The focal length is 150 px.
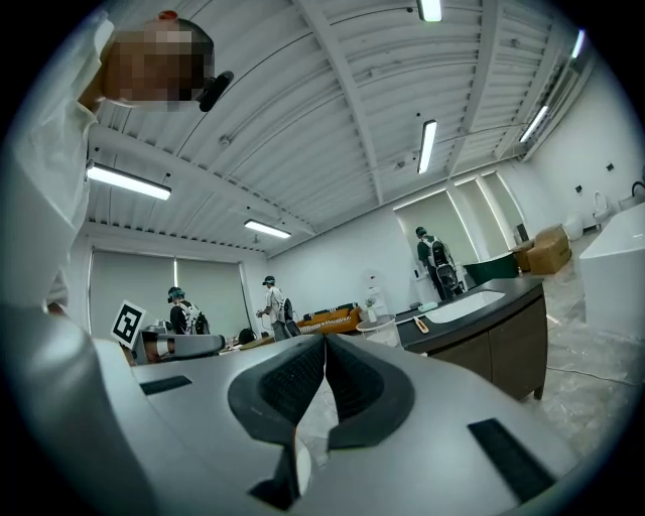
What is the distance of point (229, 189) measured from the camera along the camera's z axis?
1.877 m

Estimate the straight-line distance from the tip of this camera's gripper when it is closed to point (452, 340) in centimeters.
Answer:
69.3

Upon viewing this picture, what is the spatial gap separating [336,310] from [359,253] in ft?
5.338

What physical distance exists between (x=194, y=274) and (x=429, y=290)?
5178 millimetres

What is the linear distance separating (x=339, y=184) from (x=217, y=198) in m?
2.169

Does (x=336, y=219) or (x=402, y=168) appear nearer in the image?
(x=402, y=168)

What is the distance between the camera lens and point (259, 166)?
1.829 m

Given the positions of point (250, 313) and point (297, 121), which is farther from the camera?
point (250, 313)

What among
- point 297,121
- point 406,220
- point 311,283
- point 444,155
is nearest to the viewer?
point 297,121

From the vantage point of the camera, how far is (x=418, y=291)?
2786mm

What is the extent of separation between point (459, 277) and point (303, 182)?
3526 millimetres

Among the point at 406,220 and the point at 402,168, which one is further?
the point at 406,220

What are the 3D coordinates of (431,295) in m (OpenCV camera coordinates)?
(2.169, 0.758, 2.669)

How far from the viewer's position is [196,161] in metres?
1.344

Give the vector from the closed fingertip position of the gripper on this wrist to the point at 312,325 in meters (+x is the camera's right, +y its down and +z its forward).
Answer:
(-0.301, 1.656, 3.595)

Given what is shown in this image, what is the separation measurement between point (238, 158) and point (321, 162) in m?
1.198

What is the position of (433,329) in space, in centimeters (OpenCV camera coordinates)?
(50.3, 32.6, 57.6)

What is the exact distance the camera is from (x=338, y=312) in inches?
144.91

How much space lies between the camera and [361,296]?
3725 mm

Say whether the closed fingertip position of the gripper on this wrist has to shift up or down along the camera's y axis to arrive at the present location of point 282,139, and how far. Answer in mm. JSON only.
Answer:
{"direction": "up", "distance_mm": 1511}

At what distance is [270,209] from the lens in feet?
8.823

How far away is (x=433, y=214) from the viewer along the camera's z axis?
326.7 cm

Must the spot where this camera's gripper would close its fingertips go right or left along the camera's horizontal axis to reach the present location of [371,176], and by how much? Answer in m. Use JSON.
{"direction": "right", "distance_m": 0.925}

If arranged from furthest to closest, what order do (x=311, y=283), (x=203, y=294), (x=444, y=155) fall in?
(x=311, y=283)
(x=203, y=294)
(x=444, y=155)

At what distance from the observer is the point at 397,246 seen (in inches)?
137.82

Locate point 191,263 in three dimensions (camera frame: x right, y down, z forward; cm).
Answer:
(-311.3, 11.8, 289.0)

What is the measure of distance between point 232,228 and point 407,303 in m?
4.361
